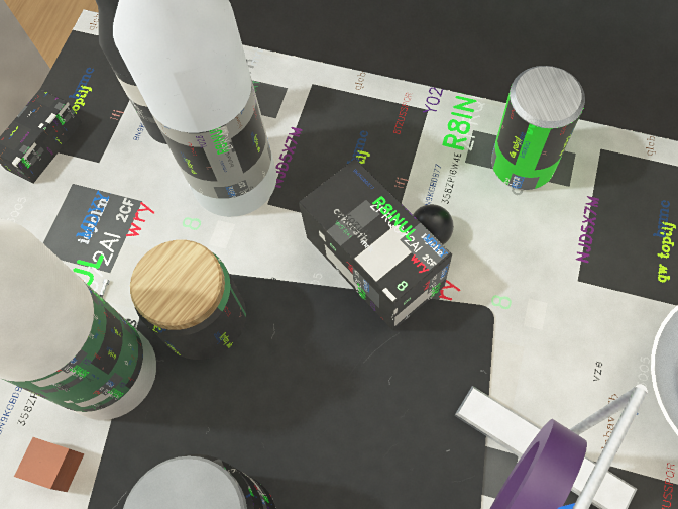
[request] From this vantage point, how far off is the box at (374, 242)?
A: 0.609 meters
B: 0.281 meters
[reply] A
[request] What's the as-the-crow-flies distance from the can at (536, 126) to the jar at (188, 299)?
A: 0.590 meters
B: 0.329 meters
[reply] B
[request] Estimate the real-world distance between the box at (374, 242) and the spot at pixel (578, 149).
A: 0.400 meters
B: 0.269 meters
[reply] B
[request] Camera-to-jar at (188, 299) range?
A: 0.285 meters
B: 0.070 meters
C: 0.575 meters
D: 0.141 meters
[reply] C
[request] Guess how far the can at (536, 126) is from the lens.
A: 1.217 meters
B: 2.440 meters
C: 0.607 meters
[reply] C
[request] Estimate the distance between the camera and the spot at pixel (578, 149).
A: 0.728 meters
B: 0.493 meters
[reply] A
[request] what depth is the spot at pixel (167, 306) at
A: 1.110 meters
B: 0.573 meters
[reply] B
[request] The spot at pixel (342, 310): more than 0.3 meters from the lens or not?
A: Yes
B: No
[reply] A
